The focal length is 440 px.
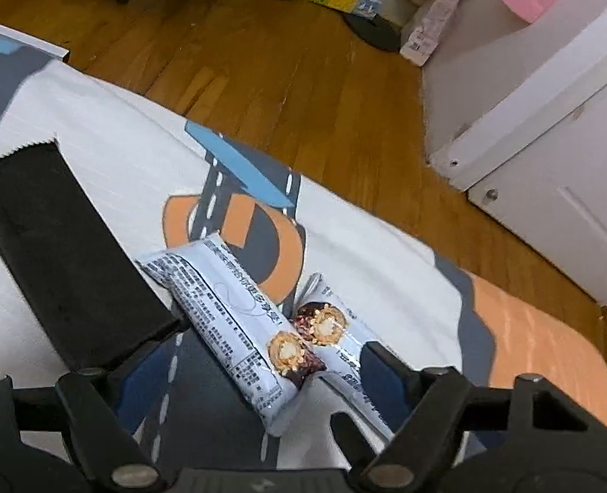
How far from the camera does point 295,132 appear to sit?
930 millimetres

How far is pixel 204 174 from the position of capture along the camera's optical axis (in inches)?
9.41

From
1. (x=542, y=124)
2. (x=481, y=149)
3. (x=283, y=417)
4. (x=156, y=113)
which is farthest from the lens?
(x=481, y=149)

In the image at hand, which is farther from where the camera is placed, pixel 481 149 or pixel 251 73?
pixel 481 149

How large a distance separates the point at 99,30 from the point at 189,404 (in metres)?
0.90

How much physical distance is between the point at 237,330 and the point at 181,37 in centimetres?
91.3

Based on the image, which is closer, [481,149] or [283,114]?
[283,114]

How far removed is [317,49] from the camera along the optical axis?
111.8cm

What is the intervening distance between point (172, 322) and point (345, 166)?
82.5cm

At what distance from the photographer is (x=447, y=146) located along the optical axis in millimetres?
1068

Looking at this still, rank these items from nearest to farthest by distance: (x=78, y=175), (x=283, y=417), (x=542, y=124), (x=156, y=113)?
(x=283, y=417)
(x=78, y=175)
(x=156, y=113)
(x=542, y=124)

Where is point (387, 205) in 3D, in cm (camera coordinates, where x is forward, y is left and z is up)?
(97.6, -19.1, 9.2)

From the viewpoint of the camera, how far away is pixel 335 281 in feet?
0.81

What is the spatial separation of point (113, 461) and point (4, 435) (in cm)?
2.1

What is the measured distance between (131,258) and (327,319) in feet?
0.32

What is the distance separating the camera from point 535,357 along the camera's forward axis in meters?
0.30

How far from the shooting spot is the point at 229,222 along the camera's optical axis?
0.23m

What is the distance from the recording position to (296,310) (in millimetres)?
214

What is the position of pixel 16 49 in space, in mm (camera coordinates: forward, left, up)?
(213, 179, 127)

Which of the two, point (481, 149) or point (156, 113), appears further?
point (481, 149)

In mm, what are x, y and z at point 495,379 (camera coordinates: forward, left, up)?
(271, -134, -90)

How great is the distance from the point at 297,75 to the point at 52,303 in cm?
97.9

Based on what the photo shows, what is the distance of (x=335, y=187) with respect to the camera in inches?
36.18
